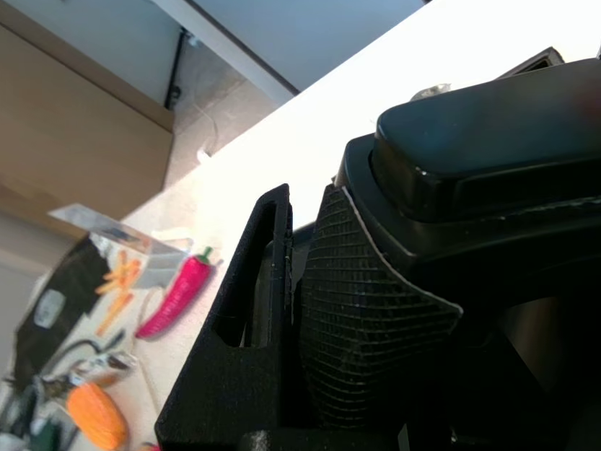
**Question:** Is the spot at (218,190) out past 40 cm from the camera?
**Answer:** yes

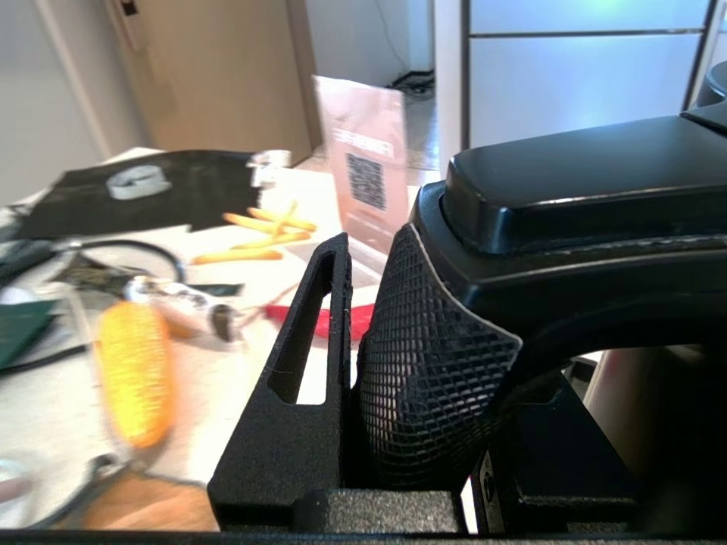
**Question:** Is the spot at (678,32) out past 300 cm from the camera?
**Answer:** no

